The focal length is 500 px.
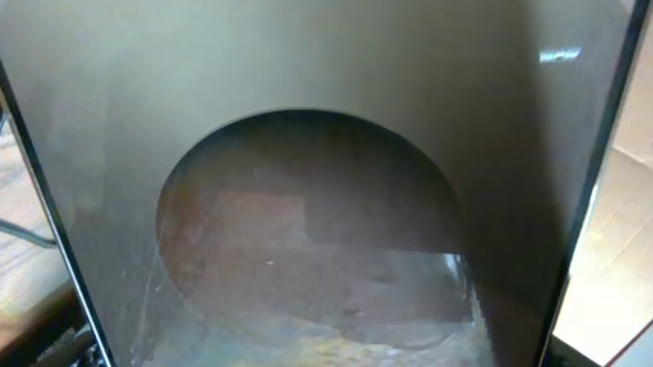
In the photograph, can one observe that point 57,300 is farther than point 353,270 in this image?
Yes

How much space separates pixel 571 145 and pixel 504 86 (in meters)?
0.014

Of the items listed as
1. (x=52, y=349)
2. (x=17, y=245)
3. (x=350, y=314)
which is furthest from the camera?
(x=52, y=349)

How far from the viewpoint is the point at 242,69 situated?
0.066m

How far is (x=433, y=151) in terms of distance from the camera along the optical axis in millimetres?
72

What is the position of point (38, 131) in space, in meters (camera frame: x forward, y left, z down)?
(0.071, 0.042, -0.008)

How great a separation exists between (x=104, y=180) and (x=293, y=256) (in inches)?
1.24

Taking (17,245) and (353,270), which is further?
(17,245)

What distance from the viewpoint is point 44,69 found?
0.067 m

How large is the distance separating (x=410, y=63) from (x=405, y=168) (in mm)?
16

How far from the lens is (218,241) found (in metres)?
0.079

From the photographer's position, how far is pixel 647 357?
318.7 cm

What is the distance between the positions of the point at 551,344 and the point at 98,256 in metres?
0.079

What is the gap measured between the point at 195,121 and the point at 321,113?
0.018m

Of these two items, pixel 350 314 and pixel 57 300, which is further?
pixel 57 300

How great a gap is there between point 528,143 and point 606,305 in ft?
3.176

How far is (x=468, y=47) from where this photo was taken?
0.065 metres

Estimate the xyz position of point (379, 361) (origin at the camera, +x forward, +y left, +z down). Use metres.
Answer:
(0.091, -0.010, 0.033)

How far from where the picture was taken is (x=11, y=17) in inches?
2.50

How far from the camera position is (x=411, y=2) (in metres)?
0.062

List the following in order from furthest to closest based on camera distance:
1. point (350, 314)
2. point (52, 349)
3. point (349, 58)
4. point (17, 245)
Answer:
point (52, 349) → point (17, 245) → point (350, 314) → point (349, 58)

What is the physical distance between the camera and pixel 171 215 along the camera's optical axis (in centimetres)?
7.7

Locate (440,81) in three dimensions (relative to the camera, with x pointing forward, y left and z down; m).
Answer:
(0.068, -0.015, -0.014)
